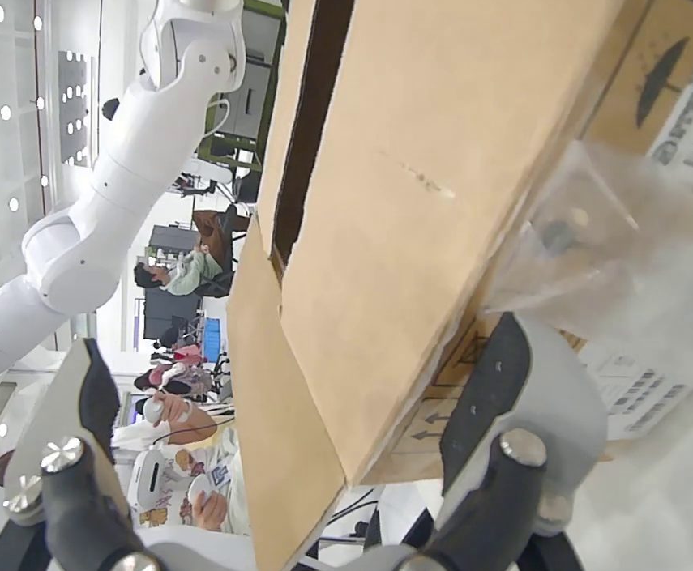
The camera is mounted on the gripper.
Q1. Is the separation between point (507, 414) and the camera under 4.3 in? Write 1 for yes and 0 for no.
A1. 1

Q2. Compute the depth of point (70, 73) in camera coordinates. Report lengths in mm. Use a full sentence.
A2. Relative to the camera, point (70, 73) sits at a depth of 5677 mm.

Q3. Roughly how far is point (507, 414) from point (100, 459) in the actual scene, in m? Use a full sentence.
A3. In the real scene, point (507, 414) and point (100, 459) are separated by 0.085 m, point to point.

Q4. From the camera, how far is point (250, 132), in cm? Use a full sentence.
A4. Looking through the camera, point (250, 132) is about 192.1 cm away.

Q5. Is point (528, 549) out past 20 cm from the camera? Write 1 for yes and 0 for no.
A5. 0

